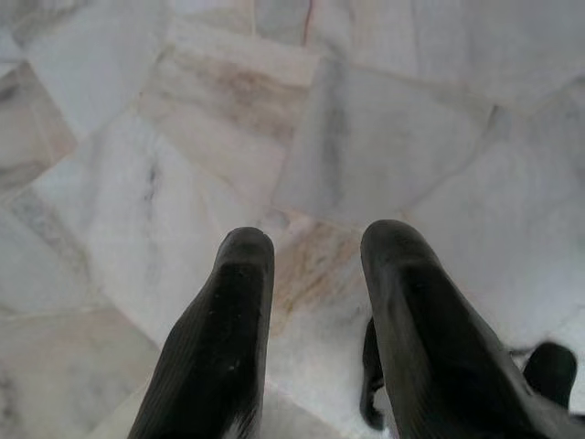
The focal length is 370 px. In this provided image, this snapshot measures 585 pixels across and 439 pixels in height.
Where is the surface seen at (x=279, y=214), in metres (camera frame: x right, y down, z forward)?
(-0.031, -0.006, 0.695)

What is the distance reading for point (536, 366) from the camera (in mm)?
612

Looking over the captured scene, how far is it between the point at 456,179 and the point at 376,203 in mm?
152

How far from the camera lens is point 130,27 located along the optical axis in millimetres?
806

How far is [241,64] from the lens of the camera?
2.436 ft

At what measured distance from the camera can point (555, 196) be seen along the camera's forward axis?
2.148 ft

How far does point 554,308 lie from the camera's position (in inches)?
24.83

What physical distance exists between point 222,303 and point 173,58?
2.693 ft

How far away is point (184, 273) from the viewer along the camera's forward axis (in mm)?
704

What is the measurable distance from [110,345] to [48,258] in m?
0.220

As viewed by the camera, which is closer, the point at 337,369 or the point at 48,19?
the point at 337,369

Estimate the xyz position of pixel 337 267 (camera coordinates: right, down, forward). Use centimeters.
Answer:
(7.7, 9.1, 67.2)

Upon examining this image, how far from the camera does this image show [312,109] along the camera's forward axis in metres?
0.715

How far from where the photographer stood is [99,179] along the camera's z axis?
2.460ft

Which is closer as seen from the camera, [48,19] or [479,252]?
[479,252]

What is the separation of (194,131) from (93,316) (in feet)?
1.366

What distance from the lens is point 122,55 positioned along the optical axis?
31.42 inches

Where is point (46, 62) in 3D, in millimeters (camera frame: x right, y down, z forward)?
(-566, -352, 834)

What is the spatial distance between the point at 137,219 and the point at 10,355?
0.380 metres

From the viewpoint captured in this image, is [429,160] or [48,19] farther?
[48,19]

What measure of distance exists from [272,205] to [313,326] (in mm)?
235
